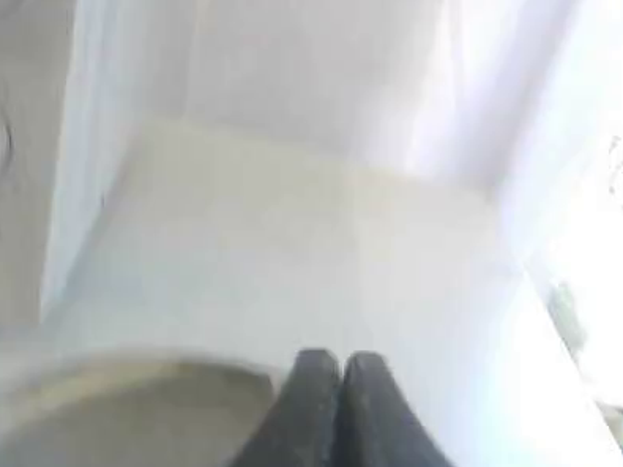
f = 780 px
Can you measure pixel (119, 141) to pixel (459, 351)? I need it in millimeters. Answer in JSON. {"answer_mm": 262}
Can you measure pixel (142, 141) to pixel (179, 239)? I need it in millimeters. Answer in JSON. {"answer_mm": 169}
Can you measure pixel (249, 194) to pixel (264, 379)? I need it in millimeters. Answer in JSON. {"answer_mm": 268}
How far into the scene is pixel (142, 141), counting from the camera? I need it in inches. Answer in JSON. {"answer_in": 26.7}
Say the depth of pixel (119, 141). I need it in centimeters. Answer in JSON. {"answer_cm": 52.2}
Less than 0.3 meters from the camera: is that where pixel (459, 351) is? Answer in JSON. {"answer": false}
